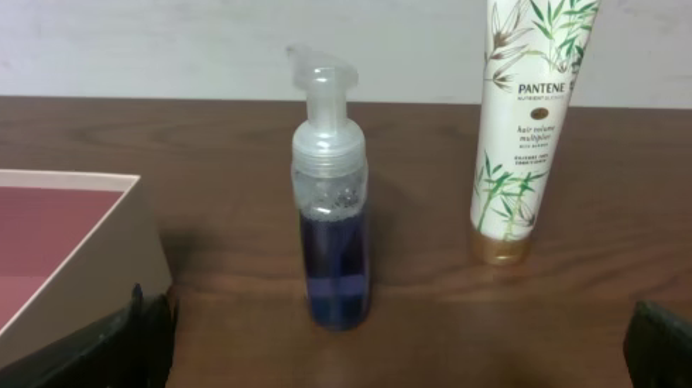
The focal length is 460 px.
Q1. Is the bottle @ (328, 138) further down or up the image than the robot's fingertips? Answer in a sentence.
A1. In the image, the bottle @ (328, 138) appears further up.

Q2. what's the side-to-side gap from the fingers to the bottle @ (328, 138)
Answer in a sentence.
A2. The horizontal offset in the image from the tool tip to the bottle @ (328, 138) is 3.8 cm left.

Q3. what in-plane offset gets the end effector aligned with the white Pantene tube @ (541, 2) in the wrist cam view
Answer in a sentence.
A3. The in-plane displacement between the gripper axis and the white Pantene tube amounts to 8.3 cm right and 4.8 cm up.

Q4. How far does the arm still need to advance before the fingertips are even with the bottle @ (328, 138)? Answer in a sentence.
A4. Along the gripper's pointing direction, the bottle @ (328, 138) lies ahead of the fingertips by 15.8 cm.

